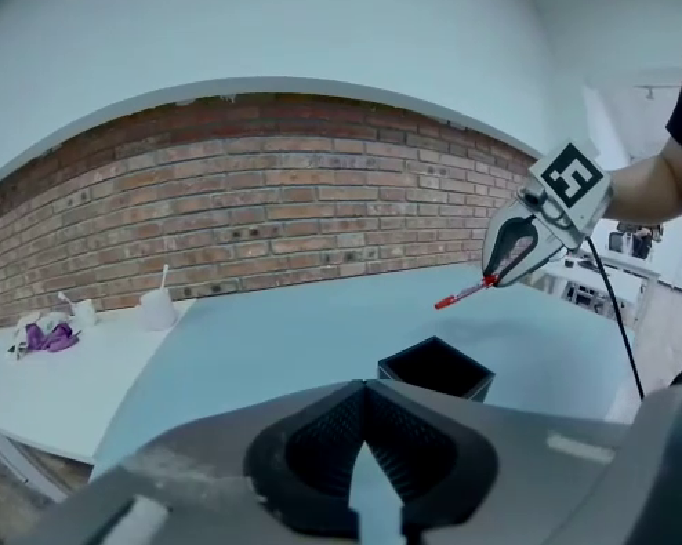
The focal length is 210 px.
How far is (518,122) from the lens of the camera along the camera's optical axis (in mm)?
711

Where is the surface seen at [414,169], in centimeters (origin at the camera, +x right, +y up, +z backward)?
(29.8, 42.6, -76.7)

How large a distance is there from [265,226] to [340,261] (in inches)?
11.63

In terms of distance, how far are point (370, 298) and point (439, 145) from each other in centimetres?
73.3

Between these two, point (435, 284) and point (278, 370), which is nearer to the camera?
point (278, 370)

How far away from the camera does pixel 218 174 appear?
584 mm

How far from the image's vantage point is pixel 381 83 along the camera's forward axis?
0.519 m

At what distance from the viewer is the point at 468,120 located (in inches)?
26.12

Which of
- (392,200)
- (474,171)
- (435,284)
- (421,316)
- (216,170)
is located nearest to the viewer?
(421,316)

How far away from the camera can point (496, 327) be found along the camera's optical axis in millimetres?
420

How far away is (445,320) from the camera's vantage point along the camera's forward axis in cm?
47.3

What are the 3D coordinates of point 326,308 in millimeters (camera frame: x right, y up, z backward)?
(-41, -100, -574)

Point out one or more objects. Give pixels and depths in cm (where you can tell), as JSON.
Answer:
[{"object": "pen holder", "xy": [435, 366], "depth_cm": 22.3}, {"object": "marker", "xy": [464, 294]}]

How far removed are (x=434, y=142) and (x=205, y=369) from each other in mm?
1075

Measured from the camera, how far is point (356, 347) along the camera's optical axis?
408 mm

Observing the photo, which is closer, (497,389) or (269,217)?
(497,389)

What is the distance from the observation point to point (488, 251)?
0.784 ft

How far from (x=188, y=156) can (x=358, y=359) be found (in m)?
0.763
